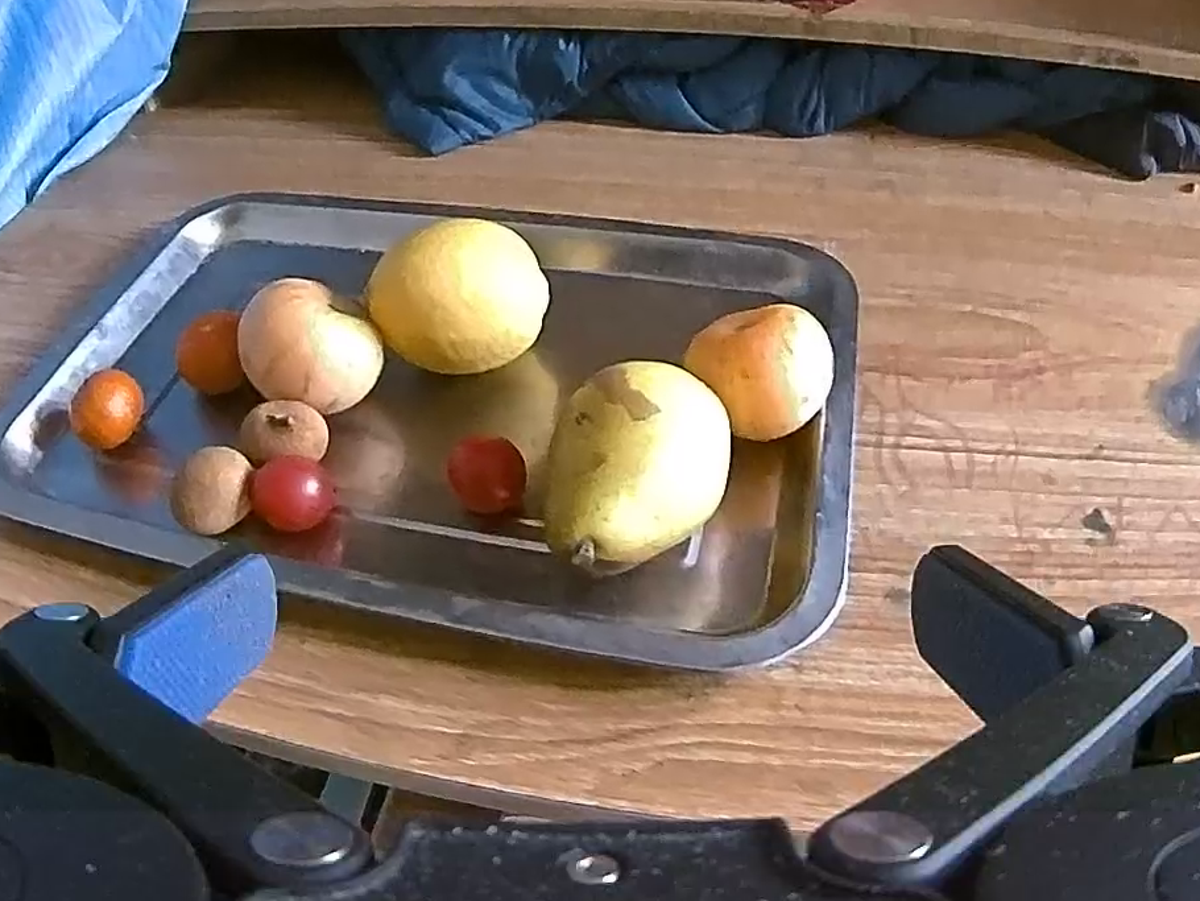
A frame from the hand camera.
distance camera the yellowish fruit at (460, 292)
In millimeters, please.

Around 331 millimeters.

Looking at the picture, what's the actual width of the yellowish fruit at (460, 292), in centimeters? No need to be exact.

It measures about 6 centimeters.

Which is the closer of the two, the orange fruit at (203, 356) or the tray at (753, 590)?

The tray.

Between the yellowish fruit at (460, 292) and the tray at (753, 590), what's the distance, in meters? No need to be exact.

Just about 0.14 meters.

